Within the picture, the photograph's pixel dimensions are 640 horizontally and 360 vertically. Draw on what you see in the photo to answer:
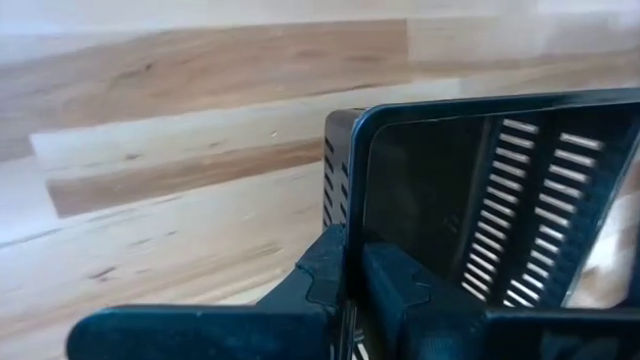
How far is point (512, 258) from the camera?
19.1 cm

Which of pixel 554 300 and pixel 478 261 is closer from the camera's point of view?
pixel 554 300

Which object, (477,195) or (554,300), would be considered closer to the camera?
(554,300)

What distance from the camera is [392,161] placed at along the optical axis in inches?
7.13

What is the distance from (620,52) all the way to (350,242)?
16.84 inches

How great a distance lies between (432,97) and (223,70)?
0.156 m

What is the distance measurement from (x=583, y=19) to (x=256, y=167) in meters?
0.338

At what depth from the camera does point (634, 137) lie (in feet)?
0.467

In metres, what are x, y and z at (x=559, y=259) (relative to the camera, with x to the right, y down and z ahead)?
(0.127, 0.042, 0.171)

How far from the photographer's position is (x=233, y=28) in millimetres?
186

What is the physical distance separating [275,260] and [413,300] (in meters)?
0.178

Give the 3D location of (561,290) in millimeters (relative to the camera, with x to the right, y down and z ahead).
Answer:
(128, 58, 171)

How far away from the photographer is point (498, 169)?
7.54 inches

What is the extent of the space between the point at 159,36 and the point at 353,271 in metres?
0.158

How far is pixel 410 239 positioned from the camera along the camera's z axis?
20.1 centimetres

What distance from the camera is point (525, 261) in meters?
0.185

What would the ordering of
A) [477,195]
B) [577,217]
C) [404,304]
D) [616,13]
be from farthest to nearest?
[616,13] → [477,195] → [577,217] → [404,304]

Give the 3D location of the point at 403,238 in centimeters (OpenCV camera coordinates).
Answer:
(5.1, 3.5, 19.9)

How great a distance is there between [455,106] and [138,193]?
0.552ft

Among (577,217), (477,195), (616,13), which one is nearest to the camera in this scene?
(577,217)

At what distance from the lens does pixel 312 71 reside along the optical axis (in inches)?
8.27

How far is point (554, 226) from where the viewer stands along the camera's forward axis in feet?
0.563

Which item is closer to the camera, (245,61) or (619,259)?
(245,61)
